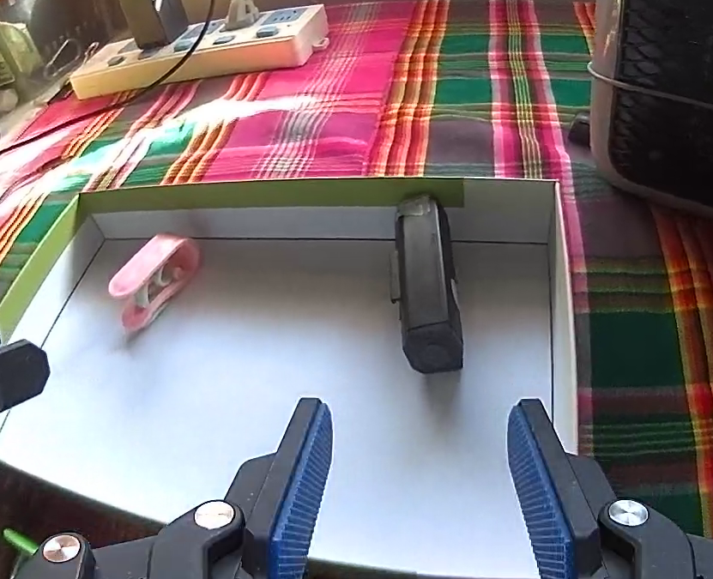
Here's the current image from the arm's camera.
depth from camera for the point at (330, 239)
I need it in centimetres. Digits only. 24.0
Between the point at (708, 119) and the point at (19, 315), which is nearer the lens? point at (708, 119)
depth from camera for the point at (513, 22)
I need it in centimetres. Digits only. 38.3
